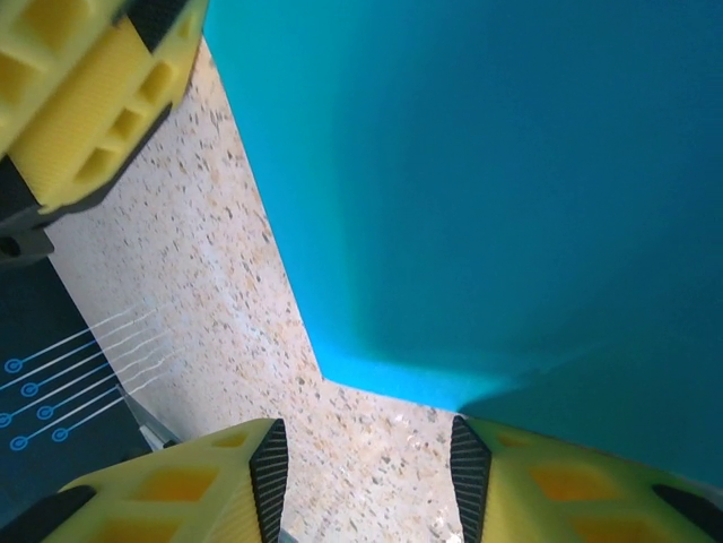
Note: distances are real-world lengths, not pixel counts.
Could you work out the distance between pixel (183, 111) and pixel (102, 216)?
6.0 in
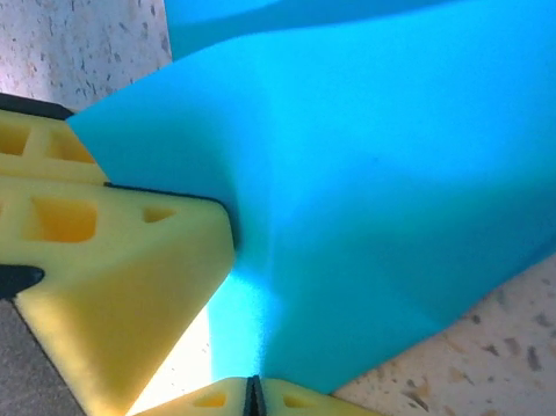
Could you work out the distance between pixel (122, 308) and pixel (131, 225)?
0.5 in
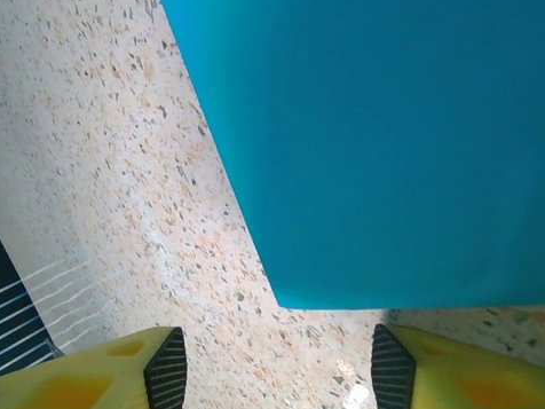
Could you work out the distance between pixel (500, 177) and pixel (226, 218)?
3.0 in
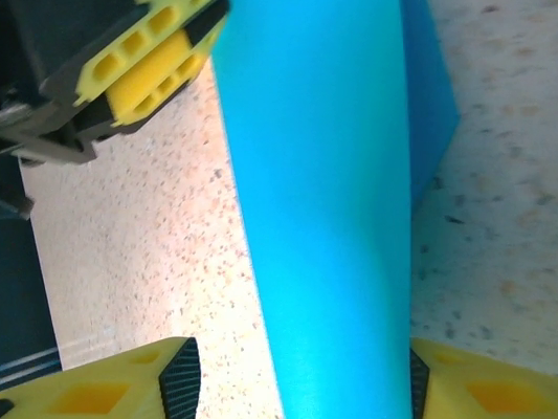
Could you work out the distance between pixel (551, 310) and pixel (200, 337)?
7.0 in
